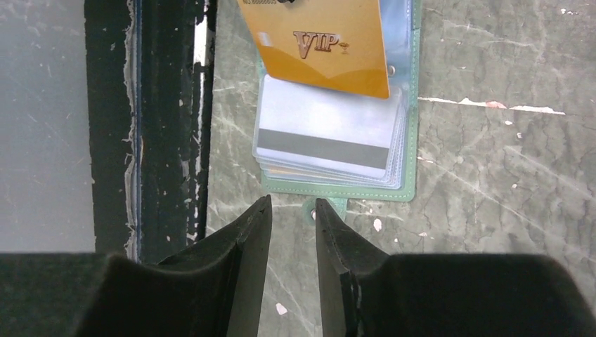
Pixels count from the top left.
What depth does the camera see point (121,84) at? Reply in plain English. Answer: From the look of it, point (121,84) is 248 millimeters from the camera.
For this image, determine the depth of the silver card at (323,133). Reply in plain English. Answer: The depth of the silver card at (323,133) is 191 millimeters.
What depth would a depth sensor at the camera report for point (295,309)? Reply in plain English. Answer: The camera sees point (295,309) at a depth of 236 millimeters.
Along the viewing direction, how far away is point (154,202)? Reply in plain English. Answer: Relative to the camera, point (154,202) sits at a depth of 264 millimeters.
Find the distance between the silver card at (323,133) and point (142,62). Reply in plain English. Answer: Point (142,62) lies at a distance from the silver card at (323,133) of about 162 millimeters.
Which of point (61,63) and point (287,197) is at the greater distance from the camera? Reply in plain English. Answer: Comparing point (61,63) with point (287,197), the object at greater depth is point (61,63).
